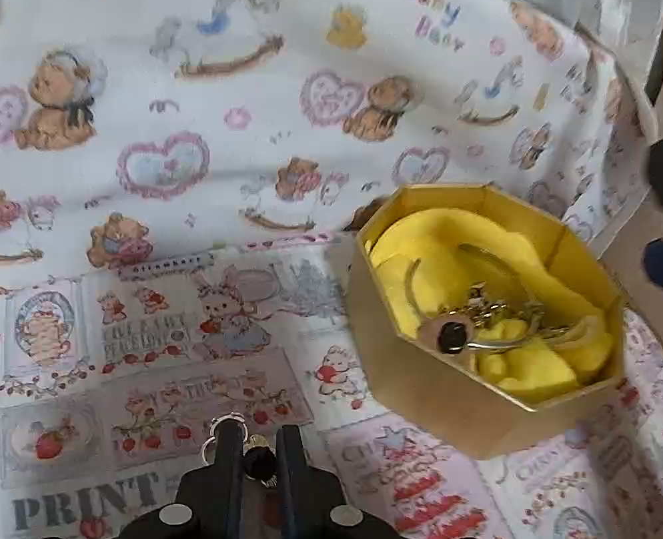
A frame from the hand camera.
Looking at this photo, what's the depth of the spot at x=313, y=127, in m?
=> 0.167 m
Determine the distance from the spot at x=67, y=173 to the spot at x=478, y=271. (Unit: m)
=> 0.178 m
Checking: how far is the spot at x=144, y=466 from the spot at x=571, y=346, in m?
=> 0.158 m
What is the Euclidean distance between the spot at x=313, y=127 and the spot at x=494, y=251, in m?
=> 0.102 m
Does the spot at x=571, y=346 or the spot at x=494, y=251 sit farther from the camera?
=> the spot at x=494, y=251
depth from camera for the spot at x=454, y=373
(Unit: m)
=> 0.120 m
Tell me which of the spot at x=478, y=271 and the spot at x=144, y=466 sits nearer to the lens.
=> the spot at x=144, y=466
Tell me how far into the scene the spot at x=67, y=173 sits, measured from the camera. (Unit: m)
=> 0.126 m
